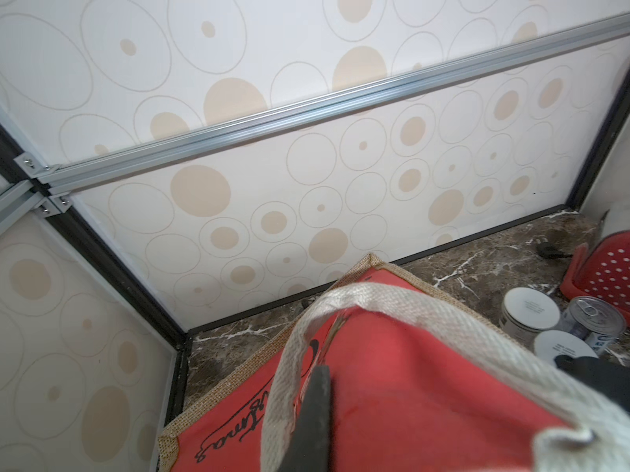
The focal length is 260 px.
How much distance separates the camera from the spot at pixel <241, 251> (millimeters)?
630
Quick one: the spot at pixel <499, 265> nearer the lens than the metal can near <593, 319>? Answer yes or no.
No
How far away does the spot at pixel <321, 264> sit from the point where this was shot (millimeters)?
710
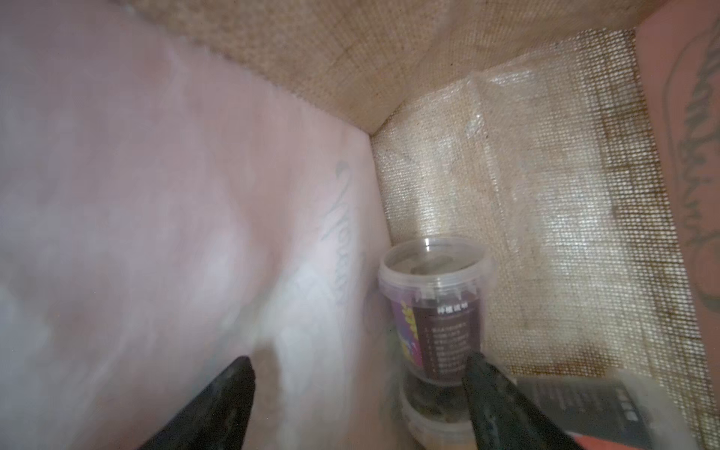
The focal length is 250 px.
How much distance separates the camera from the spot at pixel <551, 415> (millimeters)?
126
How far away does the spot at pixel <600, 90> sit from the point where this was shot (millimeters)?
135
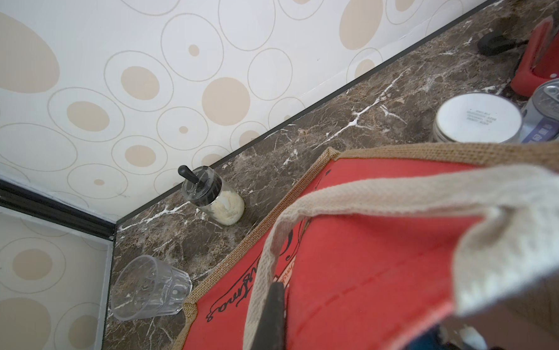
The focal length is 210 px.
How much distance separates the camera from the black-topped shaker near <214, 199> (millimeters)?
356
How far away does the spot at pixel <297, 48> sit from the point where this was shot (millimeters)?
448
